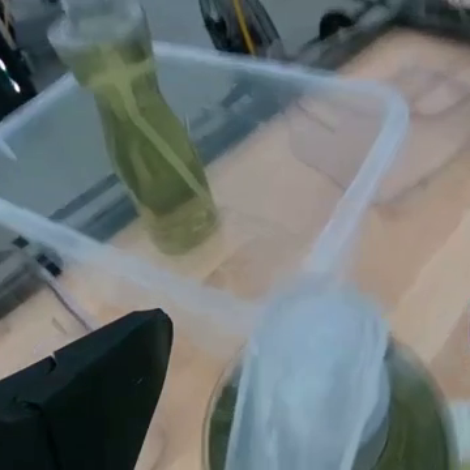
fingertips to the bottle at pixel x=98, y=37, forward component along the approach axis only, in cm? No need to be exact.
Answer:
18
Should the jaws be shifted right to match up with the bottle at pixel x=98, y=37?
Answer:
no
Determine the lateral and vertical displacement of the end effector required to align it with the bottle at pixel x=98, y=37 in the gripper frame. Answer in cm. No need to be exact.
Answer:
left by 12, then up by 8
